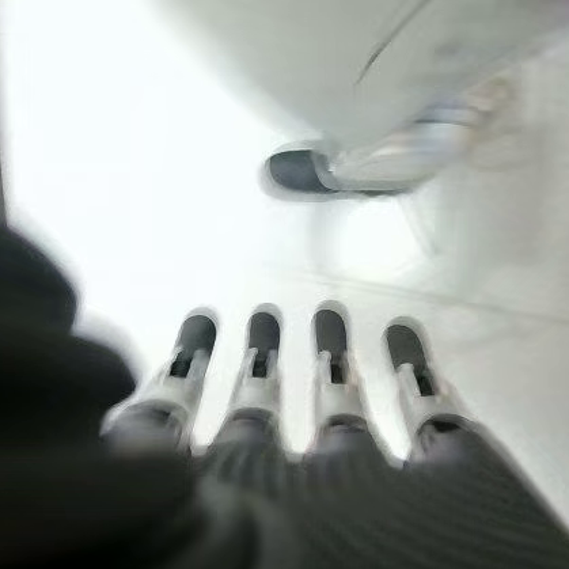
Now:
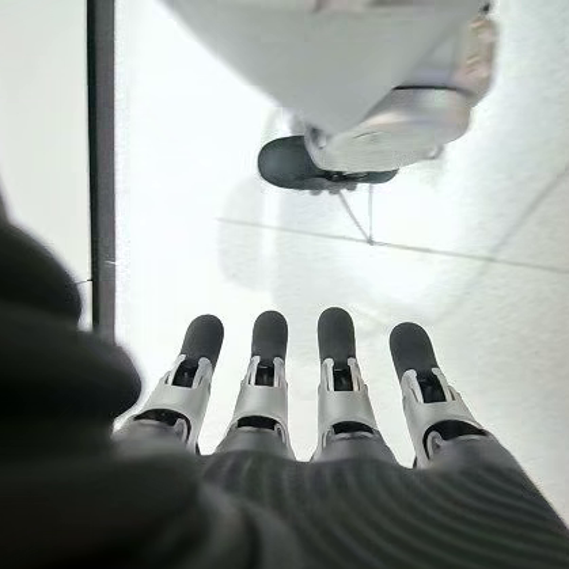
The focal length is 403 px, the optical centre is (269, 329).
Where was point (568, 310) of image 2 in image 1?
[387, 316]
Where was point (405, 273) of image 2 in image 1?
[255, 283]
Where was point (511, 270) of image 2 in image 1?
[338, 281]
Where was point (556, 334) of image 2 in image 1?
[379, 338]
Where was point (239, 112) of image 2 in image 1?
[113, 143]
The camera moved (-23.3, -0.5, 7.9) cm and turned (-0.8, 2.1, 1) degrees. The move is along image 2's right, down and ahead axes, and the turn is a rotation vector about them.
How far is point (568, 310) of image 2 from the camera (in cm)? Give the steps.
In image 1: (387, 316)
Lens distortion: small
Without the rotation = (387, 316) rotated by (0.8, -2.1, -1) degrees = (371, 309)
Disparity in x = 371 − 568 = -197 px
Pixels from centre = 371 − 269 = 102 px
Depth = (focal length × move right − pixels from centre × move ahead) ÷ disparity = (403 × (-23.3) − 102 × 7.9) ÷ (-197) = (-9389.9 − 805.8) ÷ (-197) = -10195.7 ÷ (-197) = 51.8 cm
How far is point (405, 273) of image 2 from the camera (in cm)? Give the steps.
In image 1: (255, 283)
Lens distortion: small
Without the rotation = (255, 283) rotated by (0.8, -2.1, -1) degrees = (239, 278)
Disparity in x = 239 − 405 = -166 px
Pixels from centre = 239 − 269 = -30 px
Depth = (focal length × move right − pixels from centre × move ahead) ÷ disparity = (403 × (-23.3) − (-30) × 7.9) ÷ (-166) = (-9389.9 − (-237)) ÷ (-166) = -9152.9 ÷ (-166) = 55.1 cm
